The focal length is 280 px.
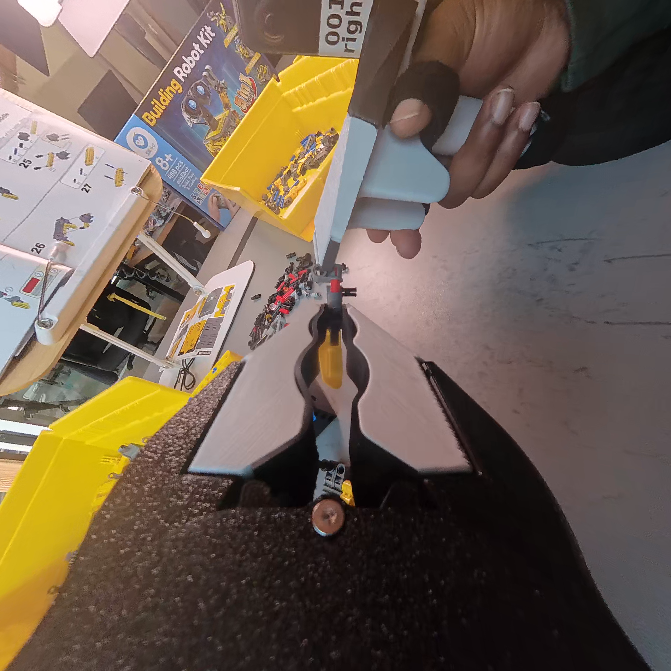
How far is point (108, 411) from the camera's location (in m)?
0.306

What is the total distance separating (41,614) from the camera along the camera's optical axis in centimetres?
33.0

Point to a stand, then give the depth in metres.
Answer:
[151, 197], 0.384 metres

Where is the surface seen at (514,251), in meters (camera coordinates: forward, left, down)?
(0.187, -0.118, -0.055)

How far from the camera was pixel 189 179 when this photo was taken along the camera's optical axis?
0.571 m

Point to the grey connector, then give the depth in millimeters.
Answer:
(327, 273), 141 millimeters

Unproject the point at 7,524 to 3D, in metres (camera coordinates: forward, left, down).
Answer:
(0.335, 0.385, 0.222)

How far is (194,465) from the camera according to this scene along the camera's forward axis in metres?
0.064

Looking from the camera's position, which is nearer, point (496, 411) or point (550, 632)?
point (550, 632)

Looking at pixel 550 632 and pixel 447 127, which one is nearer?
pixel 550 632

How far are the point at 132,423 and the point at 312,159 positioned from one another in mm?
454

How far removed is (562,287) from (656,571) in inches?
4.96

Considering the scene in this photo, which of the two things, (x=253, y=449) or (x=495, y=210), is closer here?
(x=253, y=449)

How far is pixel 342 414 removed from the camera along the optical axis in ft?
0.708

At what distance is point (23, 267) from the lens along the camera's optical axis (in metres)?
0.277

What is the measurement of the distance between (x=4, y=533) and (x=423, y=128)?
57.0 cm

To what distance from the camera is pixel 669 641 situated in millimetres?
92

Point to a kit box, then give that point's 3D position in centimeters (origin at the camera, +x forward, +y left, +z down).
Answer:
(202, 96), at (53.2, 24.5, -44.1)

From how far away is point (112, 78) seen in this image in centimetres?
145.6

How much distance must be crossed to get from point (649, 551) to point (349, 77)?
0.483 m
